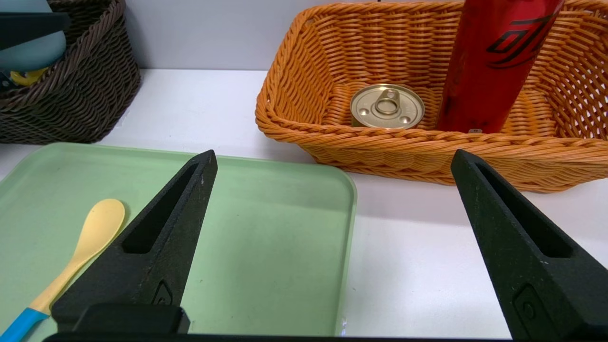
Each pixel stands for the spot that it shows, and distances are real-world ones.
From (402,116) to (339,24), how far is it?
132 millimetres

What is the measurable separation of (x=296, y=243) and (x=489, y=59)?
0.197 m

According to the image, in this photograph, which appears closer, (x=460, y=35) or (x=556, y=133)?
(x=460, y=35)

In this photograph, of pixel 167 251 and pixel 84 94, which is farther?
pixel 84 94

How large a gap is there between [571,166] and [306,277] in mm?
197

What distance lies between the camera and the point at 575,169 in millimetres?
207

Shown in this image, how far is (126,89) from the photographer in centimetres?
40.2

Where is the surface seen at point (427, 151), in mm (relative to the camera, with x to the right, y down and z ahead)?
(79, -15, 202)

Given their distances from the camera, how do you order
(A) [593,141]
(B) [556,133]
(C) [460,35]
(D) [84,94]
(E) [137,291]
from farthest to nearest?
(D) [84,94] → (B) [556,133] → (C) [460,35] → (A) [593,141] → (E) [137,291]

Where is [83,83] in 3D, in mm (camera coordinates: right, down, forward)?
(-236, -97, 324)

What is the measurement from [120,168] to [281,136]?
0.221 m

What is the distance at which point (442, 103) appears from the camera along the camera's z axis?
0.900 feet

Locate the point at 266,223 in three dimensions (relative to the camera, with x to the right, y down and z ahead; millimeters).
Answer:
(-35, 43, 272)

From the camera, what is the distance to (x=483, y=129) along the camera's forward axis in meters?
0.260

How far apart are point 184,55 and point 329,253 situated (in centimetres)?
34.9

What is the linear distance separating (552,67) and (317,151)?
251 mm

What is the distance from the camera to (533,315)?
0.244ft

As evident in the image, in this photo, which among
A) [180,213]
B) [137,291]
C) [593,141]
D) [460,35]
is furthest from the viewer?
[460,35]

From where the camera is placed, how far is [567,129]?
27.2cm

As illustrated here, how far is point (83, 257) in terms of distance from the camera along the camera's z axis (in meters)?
0.268

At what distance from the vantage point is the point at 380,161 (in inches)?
10.41

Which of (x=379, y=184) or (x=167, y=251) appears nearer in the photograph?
(x=167, y=251)

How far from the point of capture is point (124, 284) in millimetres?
68
